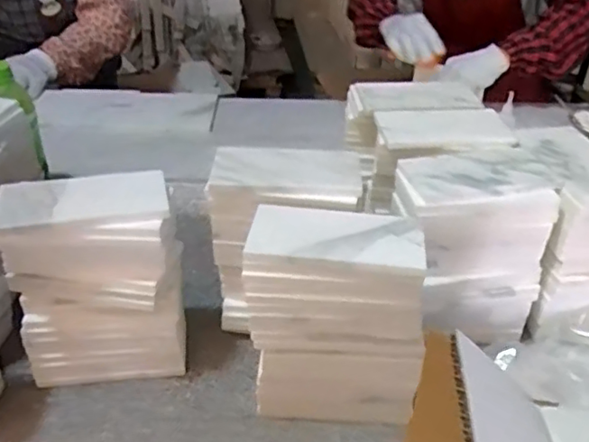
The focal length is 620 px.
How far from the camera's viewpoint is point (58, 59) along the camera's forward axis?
1331mm

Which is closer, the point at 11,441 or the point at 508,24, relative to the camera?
the point at 11,441

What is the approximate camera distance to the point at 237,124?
116.1 cm

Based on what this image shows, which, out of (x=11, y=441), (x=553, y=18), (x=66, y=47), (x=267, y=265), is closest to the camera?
(x=267, y=265)

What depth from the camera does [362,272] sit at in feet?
1.662

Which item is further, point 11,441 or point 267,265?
point 11,441

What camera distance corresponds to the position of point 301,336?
556 millimetres

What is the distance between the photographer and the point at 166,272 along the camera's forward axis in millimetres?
598

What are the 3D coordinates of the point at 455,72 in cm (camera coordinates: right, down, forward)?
(32.0, -29.4, 121.7)

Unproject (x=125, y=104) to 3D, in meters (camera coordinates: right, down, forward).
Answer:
(-0.341, -0.236, 1.252)

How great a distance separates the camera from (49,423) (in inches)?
23.49

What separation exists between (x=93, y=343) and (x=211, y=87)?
1.263m

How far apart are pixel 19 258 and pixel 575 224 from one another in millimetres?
549

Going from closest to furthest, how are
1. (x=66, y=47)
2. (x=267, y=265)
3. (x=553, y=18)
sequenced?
(x=267, y=265), (x=553, y=18), (x=66, y=47)

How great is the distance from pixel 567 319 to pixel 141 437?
467mm

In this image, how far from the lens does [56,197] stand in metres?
0.575

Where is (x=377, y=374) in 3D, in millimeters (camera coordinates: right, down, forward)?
(79, 146, 585)

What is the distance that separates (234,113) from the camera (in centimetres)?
116.1

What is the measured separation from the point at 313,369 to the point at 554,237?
0.291 metres

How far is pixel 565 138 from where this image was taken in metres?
0.705

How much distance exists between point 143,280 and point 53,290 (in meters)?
0.096

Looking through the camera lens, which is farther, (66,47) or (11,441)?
(66,47)

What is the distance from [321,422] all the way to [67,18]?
124.0 cm
